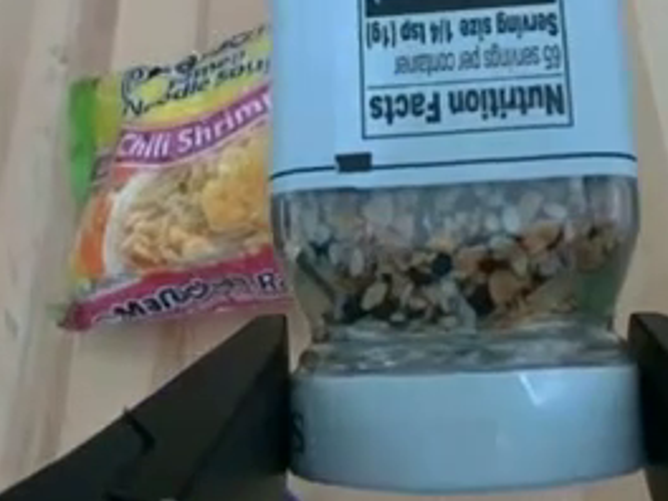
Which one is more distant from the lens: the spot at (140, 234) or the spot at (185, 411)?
the spot at (140, 234)
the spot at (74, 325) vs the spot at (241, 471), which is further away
the spot at (74, 325)
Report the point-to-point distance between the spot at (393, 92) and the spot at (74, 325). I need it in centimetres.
23.6 cm
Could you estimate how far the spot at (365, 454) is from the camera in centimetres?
8.8 cm
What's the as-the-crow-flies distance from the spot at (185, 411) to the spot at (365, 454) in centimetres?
2.1 cm
